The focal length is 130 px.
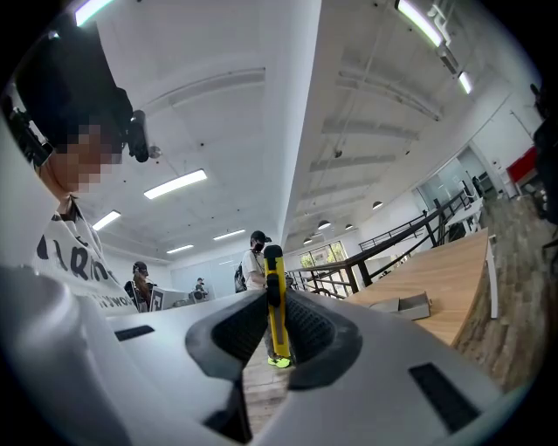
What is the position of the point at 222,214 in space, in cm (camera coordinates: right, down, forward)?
(-214.8, -33.4, 478.5)

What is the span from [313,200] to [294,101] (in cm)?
464.3

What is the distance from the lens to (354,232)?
25.718ft

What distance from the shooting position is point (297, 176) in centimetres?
167.7

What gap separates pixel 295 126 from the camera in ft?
3.727

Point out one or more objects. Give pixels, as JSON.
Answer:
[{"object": "yellow utility knife", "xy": [276, 301]}, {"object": "box", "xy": [411, 306]}]

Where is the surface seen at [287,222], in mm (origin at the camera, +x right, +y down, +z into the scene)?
(216, -21, 3263)

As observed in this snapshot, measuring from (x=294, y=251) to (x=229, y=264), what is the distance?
3.837 meters

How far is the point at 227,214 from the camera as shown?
4.890 meters

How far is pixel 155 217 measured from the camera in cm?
355.8

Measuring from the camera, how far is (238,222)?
582.9 cm

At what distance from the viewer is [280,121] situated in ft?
4.744

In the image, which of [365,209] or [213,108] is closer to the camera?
[213,108]

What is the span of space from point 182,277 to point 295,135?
695.3 cm

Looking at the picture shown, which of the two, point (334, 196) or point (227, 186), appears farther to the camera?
point (334, 196)

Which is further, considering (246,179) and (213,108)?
(246,179)

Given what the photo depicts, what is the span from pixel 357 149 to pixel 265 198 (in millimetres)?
3585

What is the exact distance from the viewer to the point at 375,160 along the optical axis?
4278mm
